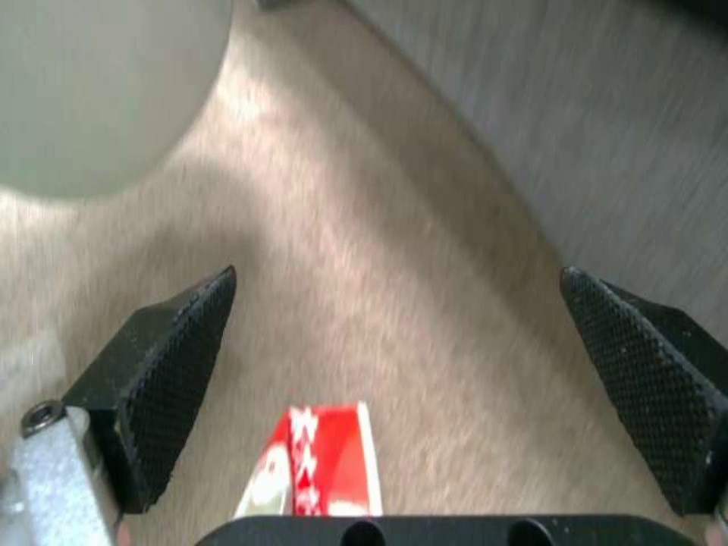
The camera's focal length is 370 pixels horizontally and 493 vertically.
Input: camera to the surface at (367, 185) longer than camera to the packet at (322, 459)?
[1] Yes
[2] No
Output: [1]
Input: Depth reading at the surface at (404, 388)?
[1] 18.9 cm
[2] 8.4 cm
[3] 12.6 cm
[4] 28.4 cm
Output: [4]
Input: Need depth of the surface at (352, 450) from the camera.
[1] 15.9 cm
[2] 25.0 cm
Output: [2]
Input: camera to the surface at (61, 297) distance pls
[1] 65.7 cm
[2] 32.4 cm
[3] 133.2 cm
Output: [2]
